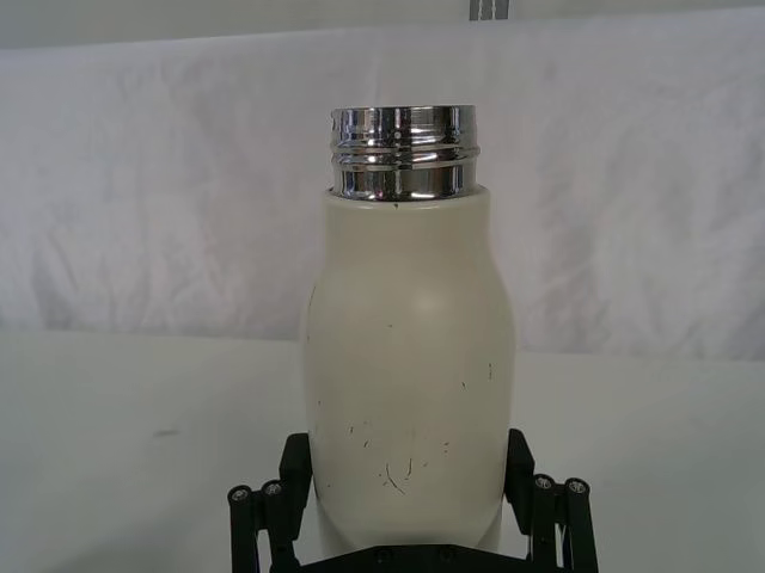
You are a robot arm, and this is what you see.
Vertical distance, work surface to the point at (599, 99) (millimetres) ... 229
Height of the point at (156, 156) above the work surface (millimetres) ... 187
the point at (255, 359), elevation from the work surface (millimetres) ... 0
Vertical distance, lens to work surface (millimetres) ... 224
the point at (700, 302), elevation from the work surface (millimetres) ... 29
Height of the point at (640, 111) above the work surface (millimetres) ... 218
